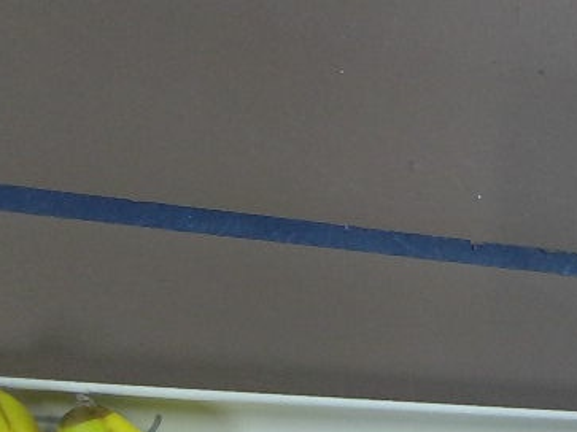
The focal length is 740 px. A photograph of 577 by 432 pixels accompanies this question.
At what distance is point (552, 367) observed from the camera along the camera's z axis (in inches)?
11.66

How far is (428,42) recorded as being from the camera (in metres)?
0.304

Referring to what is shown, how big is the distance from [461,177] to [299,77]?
78 millimetres

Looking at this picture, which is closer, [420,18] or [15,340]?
[15,340]

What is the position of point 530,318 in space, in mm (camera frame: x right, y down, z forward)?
(99, 42, 297)

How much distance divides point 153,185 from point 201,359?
0.227ft

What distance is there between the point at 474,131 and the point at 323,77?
0.220 ft

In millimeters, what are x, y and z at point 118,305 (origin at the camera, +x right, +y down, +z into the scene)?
(-63, 33, 287)

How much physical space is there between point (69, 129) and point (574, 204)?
0.677 feet

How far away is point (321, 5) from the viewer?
0.302m

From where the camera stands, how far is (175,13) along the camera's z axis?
29.8cm

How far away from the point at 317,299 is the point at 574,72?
0.148 meters

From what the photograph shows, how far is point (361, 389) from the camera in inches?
11.44

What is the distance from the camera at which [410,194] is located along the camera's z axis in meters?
0.298

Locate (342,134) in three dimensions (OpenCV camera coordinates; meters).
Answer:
(0.022, -0.033, 0.299)

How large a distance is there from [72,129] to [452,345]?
0.170 meters

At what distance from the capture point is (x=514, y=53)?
1.006 ft

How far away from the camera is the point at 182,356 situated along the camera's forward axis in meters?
0.287

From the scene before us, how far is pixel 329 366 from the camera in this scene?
0.953 feet
